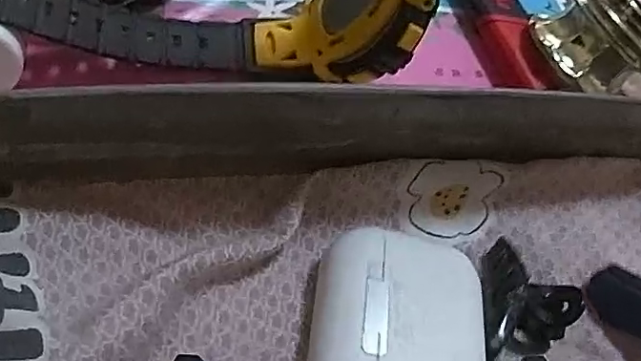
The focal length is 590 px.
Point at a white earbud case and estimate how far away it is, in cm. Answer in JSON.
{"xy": [395, 350], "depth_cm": 13.2}
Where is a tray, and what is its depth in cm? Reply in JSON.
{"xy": [279, 132], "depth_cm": 14.1}
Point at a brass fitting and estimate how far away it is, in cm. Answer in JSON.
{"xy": [606, 36], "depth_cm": 16.9}
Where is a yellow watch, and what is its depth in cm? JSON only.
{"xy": [357, 18], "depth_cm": 14.9}
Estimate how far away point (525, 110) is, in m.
0.156
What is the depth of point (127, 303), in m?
0.128
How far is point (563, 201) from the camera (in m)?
0.190
